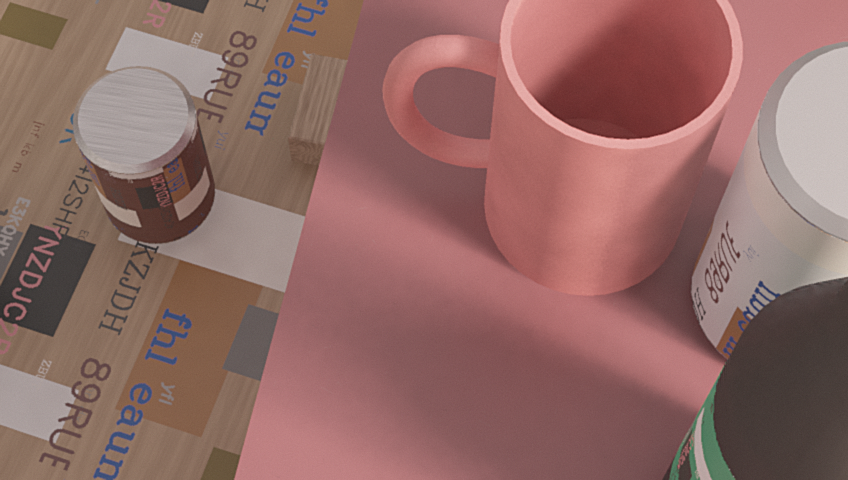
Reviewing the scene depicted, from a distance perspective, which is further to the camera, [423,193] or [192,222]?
[192,222]

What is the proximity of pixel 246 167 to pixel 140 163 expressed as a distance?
13.2 centimetres

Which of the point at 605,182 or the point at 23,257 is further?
the point at 23,257

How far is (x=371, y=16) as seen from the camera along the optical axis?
0.587 metres

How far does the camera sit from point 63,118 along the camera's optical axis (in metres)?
1.047

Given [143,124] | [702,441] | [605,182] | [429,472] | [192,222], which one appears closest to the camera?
[702,441]

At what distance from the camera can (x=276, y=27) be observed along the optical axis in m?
1.079

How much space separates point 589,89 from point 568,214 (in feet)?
0.252

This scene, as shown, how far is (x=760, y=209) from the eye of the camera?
44.2cm

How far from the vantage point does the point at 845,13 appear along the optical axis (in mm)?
589

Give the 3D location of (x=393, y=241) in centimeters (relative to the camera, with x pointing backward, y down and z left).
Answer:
(-54.8, 0.1, 1.1)

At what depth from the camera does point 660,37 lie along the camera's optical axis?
0.502 metres

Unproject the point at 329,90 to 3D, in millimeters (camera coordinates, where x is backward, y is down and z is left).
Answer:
(-1019, -99, 63)

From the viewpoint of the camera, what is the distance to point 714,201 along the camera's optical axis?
55.6cm

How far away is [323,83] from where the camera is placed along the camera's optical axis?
102.1 cm

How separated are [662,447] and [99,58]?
25.95 inches

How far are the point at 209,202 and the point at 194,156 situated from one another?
6.9 centimetres

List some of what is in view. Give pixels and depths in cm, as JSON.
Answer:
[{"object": "can", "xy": [145, 153], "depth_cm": 91.3}]
